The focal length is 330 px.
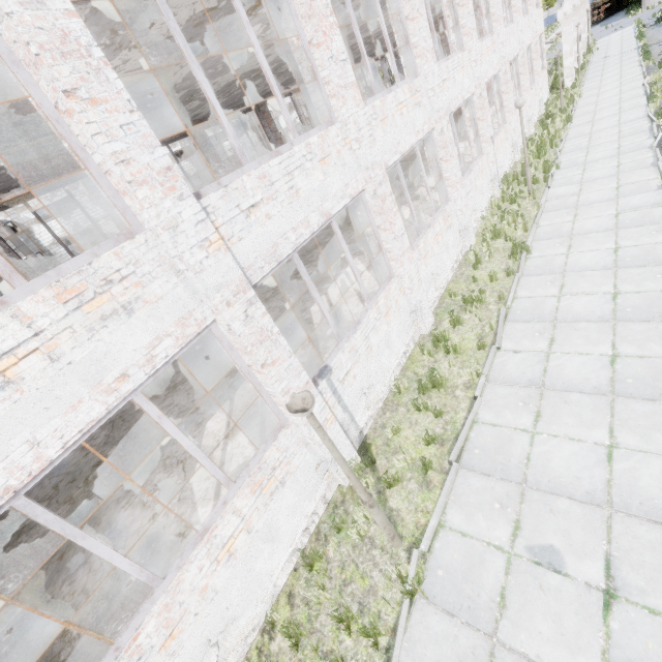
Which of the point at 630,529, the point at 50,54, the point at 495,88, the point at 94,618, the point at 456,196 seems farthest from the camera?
the point at 495,88

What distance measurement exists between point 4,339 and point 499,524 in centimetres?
625

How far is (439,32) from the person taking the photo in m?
25.3

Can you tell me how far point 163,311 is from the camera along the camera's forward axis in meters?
3.91

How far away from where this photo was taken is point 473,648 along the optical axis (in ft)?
12.9

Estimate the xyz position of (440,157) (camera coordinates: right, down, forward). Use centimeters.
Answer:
(333, -529, 1010)

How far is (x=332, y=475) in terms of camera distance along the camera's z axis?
20.6ft

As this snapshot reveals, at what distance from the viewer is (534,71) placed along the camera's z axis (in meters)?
20.8

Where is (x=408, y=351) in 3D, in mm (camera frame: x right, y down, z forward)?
(1979, 518, 8500)

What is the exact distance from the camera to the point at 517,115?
17.2 metres

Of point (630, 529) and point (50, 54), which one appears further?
point (630, 529)

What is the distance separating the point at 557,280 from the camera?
8.39 meters

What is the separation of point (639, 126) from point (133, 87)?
60.9ft

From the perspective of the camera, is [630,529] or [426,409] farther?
[426,409]

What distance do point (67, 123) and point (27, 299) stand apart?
1.80 m

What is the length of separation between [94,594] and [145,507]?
1.38 m

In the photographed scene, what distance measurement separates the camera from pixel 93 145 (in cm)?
330

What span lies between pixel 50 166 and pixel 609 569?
608 inches

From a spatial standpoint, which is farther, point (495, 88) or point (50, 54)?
point (495, 88)

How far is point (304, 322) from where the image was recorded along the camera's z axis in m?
9.82

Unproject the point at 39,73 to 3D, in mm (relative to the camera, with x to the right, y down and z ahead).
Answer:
(-2648, -2337, 3010)

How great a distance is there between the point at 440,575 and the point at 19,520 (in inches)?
379

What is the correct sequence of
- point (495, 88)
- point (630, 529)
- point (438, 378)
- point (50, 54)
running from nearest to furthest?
1. point (50, 54)
2. point (630, 529)
3. point (438, 378)
4. point (495, 88)
